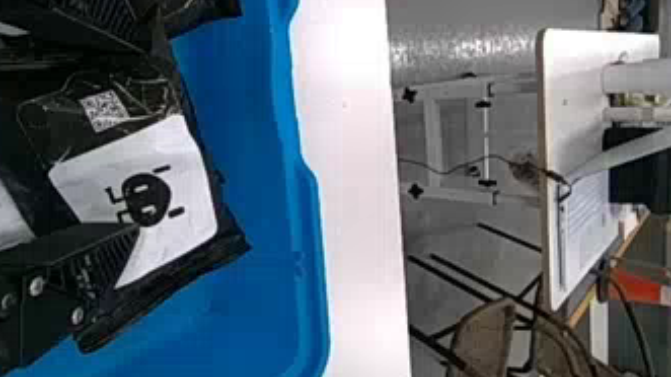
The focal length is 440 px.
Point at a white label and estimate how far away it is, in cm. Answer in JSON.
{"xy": [138, 181], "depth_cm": 17.0}
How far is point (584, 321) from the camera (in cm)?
380.6
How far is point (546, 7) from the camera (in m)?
2.858
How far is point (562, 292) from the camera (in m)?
0.954
